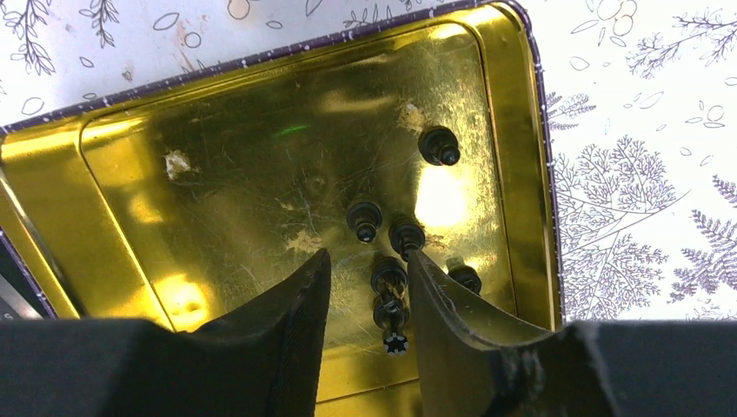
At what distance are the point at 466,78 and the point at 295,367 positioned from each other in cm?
12.6

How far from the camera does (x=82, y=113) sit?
0.337 ft

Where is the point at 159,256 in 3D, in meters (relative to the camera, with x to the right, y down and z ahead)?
(-0.097, 0.020, 0.171)

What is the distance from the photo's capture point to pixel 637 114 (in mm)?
165

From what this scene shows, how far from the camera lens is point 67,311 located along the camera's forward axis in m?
0.126

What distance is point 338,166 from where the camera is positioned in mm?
162

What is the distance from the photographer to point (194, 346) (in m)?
0.042

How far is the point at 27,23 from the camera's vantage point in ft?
0.467

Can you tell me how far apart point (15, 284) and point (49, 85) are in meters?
0.089

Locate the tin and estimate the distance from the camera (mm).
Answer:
(243, 166), 160 mm

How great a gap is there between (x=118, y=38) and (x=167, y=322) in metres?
0.127

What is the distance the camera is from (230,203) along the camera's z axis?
0.542ft

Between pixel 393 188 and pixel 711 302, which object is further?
pixel 711 302

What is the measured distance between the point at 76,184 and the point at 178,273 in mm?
55

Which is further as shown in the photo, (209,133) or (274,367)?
(209,133)

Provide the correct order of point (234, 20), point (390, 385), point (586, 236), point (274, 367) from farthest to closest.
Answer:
point (390, 385)
point (586, 236)
point (234, 20)
point (274, 367)

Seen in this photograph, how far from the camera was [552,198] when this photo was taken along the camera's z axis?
119 mm

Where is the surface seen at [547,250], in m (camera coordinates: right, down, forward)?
(0.062, 0.013, 0.133)
